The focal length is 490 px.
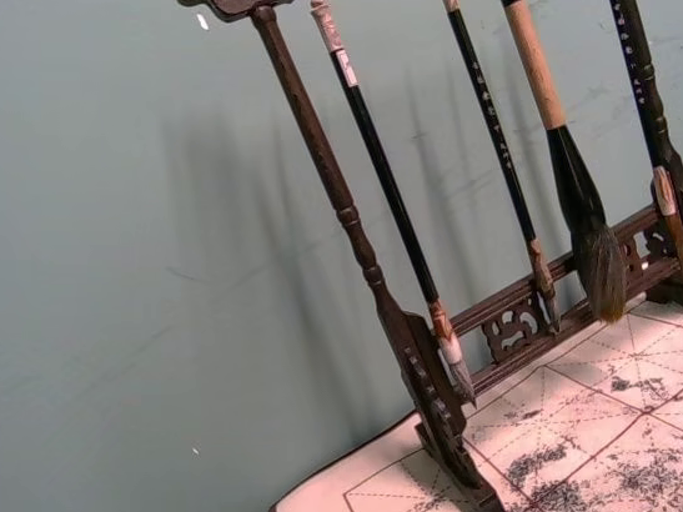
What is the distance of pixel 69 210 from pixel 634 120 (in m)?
0.479

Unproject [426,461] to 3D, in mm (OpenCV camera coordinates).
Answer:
(54, 129, 312)

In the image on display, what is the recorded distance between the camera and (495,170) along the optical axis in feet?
1.353

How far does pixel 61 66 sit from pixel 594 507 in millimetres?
398

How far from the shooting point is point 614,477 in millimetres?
250

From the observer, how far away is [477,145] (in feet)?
1.329

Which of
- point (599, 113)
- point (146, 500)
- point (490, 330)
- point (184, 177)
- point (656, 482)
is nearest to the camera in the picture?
point (656, 482)

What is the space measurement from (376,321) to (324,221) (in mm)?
95

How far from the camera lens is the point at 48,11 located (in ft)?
1.006

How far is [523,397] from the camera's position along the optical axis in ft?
1.005

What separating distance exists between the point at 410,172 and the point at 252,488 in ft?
0.930

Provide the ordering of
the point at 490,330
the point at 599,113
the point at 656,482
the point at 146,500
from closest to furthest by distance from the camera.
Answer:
the point at 656,482 < the point at 490,330 < the point at 146,500 < the point at 599,113

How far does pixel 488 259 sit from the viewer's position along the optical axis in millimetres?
426

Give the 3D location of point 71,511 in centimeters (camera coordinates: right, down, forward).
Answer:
(-19.4, 18.4, 37.0)

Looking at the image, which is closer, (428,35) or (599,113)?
(428,35)

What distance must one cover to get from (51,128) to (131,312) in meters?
0.134

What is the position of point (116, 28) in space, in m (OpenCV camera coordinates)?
(-0.147, -0.149, 0.319)

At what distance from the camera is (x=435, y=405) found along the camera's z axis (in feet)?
0.880

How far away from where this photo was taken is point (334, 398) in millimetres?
411

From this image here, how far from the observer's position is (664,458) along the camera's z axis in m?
0.250

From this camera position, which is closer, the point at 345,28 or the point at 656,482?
the point at 656,482

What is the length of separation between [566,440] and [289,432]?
0.709 ft
